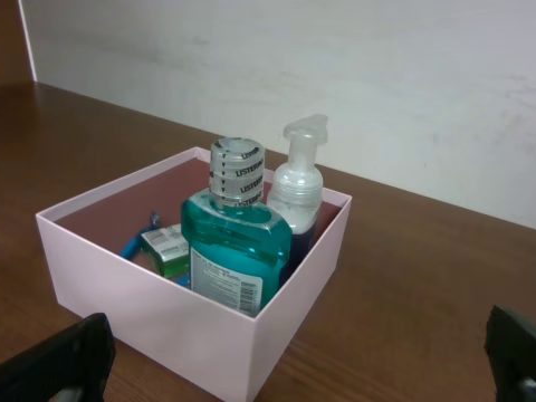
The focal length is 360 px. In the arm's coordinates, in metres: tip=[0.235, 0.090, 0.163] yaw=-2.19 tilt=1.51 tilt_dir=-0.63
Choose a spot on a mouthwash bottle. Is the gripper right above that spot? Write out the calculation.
Mouthwash bottle: at (237, 232)
Going straight down, the gripper lands: below the image
Offset right in the image ≈ -0.025 m
Offset up in the image ≈ 0.117 m
Image right, in the arm's axes = (cos(yaw), sin(yaw)) = (cos(-2.19), sin(-2.19)) = (-0.580, -0.814)
Image up, in the arm's axes = (-sin(yaw), cos(yaw)) = (0.814, -0.580)
Move = offset right × image right + offset up × image up = -0.025 × (-0.580, -0.814) + 0.117 × (0.814, -0.580) = (0.110, -0.048) m
New position = tip + move = (0.235, 0.090) + (0.110, -0.048) = (0.345, 0.042) m
Length of the move = √(0.110² + (-0.048)²) = 0.120 m
Lined up (within 0.02 m)? 0.120 ≥ 0.02, so no
